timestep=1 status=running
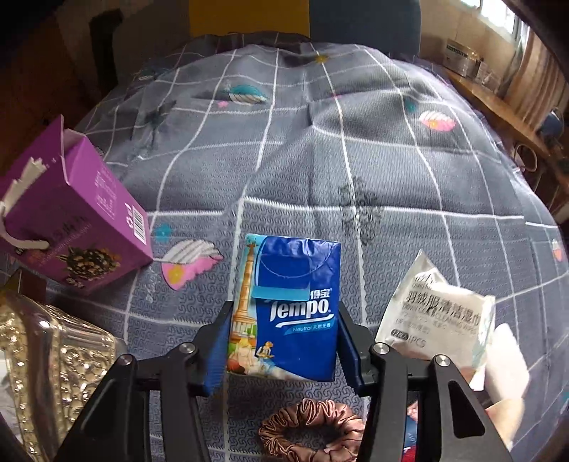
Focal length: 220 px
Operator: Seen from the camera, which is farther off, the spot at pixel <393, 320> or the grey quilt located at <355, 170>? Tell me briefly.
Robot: That would be the grey quilt located at <355, 170>.
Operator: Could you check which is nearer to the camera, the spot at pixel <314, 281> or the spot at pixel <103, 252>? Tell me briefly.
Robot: The nearer one is the spot at pixel <314, 281>.
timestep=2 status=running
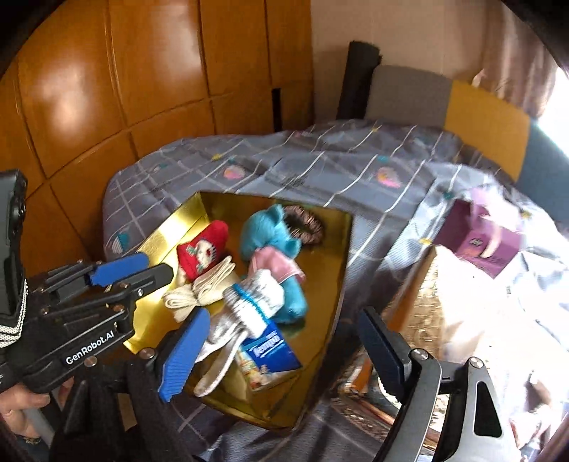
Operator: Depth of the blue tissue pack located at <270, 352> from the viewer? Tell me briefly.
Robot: About 0.188 m from the camera.
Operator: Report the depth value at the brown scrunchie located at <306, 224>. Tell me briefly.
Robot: It's roughly 0.315 m from the lens.
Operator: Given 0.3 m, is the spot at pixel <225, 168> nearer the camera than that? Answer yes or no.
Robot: no
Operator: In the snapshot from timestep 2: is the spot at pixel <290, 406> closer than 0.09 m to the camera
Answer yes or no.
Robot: no
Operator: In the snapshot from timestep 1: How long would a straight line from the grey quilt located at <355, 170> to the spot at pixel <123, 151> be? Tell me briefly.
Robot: Somewhere around 0.353 m.
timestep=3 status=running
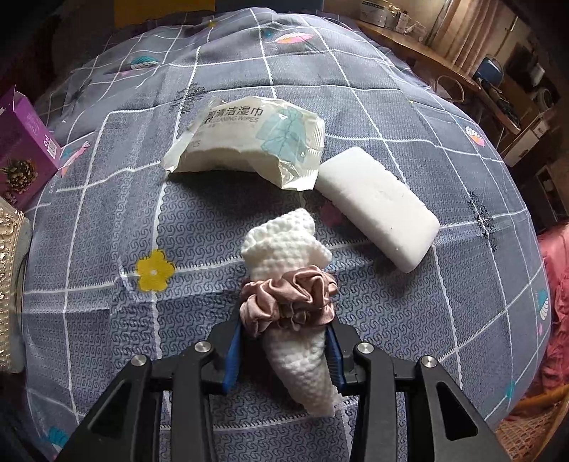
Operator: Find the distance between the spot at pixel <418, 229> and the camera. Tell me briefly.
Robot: Looks like 0.134 m.
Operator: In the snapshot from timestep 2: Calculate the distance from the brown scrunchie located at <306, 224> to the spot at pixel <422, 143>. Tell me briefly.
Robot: I get 0.573 m.
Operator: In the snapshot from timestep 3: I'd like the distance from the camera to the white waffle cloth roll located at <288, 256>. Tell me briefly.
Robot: Close to 0.102 m.
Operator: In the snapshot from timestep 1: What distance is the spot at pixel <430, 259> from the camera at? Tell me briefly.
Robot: Maybe 0.172 m.
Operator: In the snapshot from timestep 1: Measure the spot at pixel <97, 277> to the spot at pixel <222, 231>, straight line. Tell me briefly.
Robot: approx 0.133 m
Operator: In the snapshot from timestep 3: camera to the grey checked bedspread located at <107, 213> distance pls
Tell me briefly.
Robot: It's about 0.142 m away.
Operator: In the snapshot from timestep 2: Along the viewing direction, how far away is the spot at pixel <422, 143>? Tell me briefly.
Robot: 0.546 m from the camera.
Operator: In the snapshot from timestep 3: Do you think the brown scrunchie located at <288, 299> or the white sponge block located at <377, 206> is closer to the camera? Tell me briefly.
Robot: The brown scrunchie is in front.
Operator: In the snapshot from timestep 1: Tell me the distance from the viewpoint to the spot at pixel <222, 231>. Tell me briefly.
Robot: 0.179 m from the camera.
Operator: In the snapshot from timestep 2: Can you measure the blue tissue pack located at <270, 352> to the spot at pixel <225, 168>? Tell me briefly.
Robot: ~0.478 m
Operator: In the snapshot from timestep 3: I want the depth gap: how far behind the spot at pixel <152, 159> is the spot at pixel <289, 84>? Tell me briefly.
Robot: Around 0.054 m, I think.
